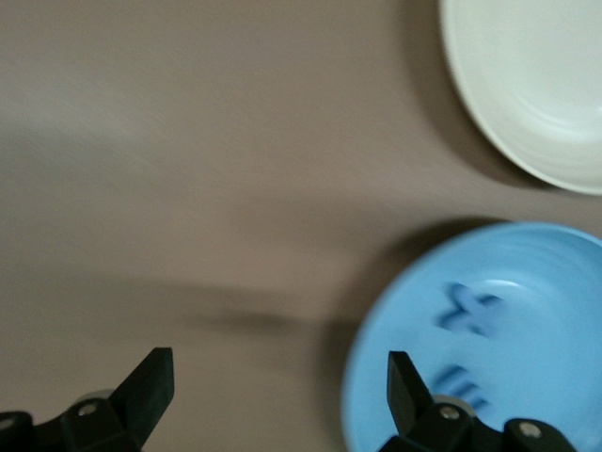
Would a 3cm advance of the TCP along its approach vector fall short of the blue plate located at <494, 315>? Yes
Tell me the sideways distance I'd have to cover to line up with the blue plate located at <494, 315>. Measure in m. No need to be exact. 0.13 right
